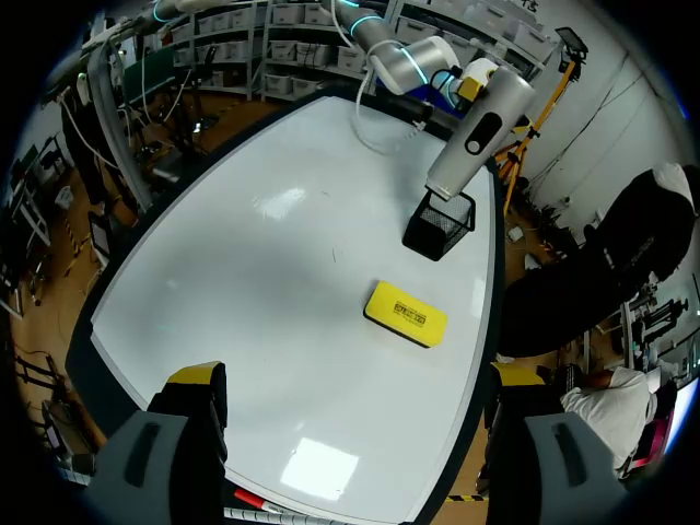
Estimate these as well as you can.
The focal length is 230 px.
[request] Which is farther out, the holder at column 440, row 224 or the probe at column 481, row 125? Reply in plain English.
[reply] Comparing the probe at column 481, row 125 and the holder at column 440, row 224, the more distant object is the holder.
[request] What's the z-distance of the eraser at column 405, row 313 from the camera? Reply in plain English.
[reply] The eraser at column 405, row 313 is at a depth of 28.5cm.
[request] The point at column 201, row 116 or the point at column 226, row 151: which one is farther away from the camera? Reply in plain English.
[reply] From the camera's viewpoint, the farther of the point at column 201, row 116 and the point at column 226, row 151 is the point at column 201, row 116.
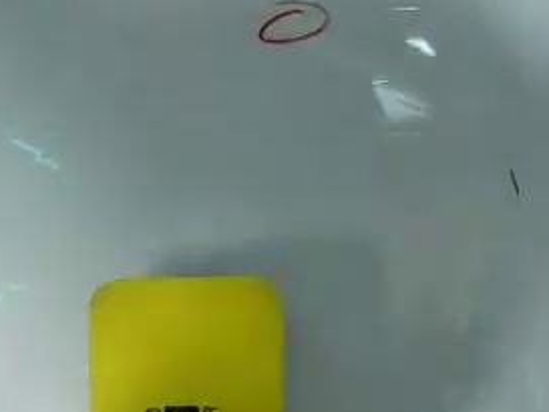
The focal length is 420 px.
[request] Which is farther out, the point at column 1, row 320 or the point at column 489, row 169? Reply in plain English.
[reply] Comparing the point at column 489, row 169 and the point at column 1, row 320, the more distant object is the point at column 489, row 169.
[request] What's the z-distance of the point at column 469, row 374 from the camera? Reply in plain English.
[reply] The point at column 469, row 374 is at a depth of 12.7cm.
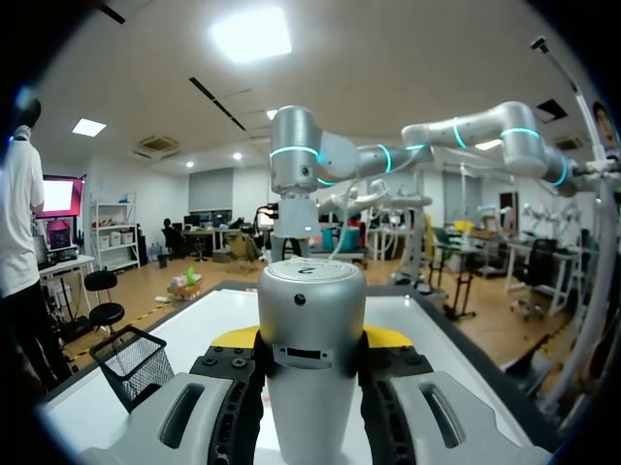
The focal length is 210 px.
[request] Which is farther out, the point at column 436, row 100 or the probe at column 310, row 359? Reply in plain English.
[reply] Comparing the probe at column 310, row 359 and the point at column 436, row 100, the more distant object is the point at column 436, row 100.
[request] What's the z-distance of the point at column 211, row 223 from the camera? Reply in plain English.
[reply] The point at column 211, row 223 is at a depth of 494.1cm.
